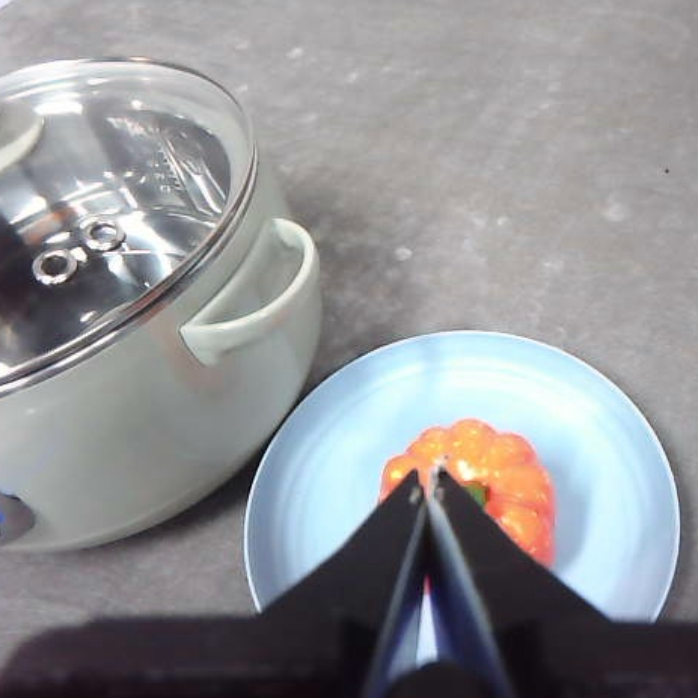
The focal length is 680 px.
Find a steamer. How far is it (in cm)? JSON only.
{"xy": [130, 419], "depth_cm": 27.7}
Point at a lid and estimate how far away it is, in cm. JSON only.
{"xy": [77, 208], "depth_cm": 40.8}
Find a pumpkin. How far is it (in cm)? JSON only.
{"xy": [496, 481], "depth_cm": 28.5}
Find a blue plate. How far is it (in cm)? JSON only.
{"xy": [599, 446], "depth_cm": 34.7}
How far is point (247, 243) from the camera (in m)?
0.297
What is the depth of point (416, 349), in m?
0.381
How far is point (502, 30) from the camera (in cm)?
62.8
